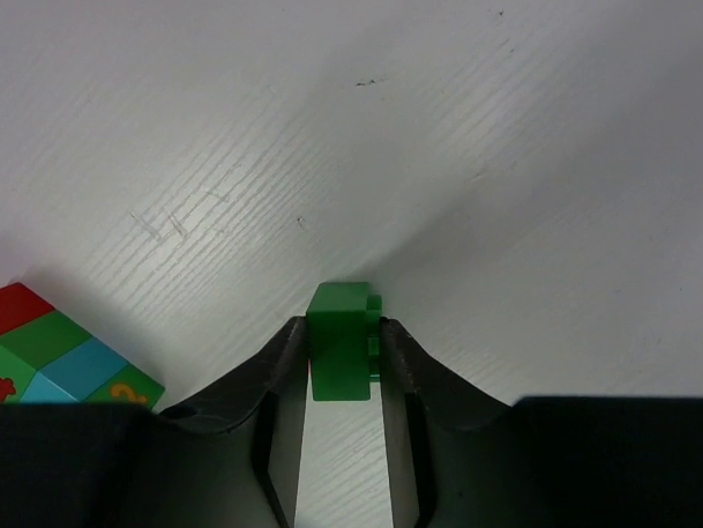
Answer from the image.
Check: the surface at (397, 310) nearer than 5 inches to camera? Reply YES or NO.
NO

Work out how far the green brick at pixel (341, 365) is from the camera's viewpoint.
around 5.8 inches

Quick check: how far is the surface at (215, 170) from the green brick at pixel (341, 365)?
around 3.3 inches

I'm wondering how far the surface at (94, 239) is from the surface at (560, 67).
around 7.1 inches

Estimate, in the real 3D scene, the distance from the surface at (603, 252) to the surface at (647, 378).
around 2.1 inches

